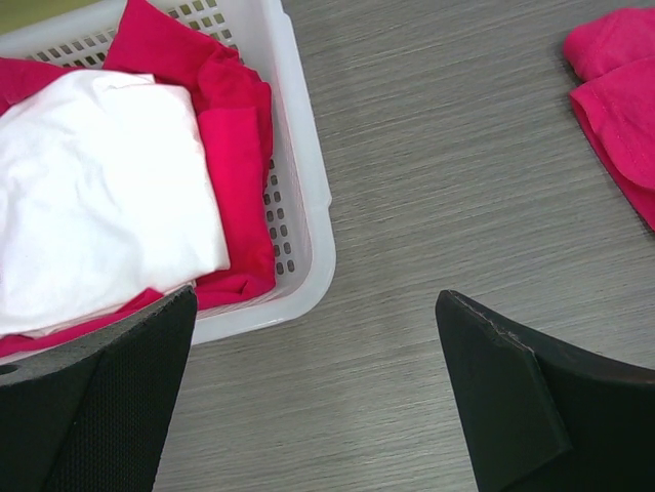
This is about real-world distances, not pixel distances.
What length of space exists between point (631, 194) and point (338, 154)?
23.4 cm

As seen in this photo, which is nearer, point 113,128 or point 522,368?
point 522,368

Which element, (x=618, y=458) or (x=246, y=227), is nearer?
(x=618, y=458)

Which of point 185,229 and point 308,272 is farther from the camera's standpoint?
point 185,229

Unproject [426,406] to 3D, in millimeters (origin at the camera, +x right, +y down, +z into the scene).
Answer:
(75, 121, 301)

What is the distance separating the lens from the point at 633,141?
0.993 ft

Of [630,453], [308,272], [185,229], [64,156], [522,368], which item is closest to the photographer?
[630,453]

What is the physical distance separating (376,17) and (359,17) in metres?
0.02

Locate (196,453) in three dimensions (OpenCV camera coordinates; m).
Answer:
(-0.105, 0.167, 0.320)

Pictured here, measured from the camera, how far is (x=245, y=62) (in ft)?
1.14

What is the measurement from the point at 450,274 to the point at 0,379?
295 mm

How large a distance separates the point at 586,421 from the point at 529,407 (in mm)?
19

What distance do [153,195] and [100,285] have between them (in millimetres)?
83

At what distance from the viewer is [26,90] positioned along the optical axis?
32.0cm

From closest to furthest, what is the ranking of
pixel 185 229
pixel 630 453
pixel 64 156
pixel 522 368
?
1. pixel 630 453
2. pixel 522 368
3. pixel 185 229
4. pixel 64 156

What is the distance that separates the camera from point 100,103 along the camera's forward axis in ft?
1.02

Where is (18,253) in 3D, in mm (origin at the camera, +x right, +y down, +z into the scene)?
(-252, 6, 326)

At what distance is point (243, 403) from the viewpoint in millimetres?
323

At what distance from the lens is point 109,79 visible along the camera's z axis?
0.31 meters

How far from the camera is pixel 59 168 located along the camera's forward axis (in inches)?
12.62

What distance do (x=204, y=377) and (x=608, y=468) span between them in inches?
12.34

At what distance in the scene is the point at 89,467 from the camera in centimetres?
8.1

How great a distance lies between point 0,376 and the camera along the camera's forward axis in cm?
7.1
